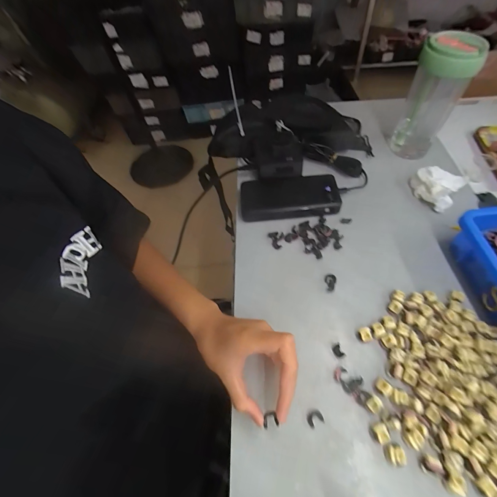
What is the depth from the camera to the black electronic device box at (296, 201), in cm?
42.0
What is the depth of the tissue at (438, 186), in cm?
42.2
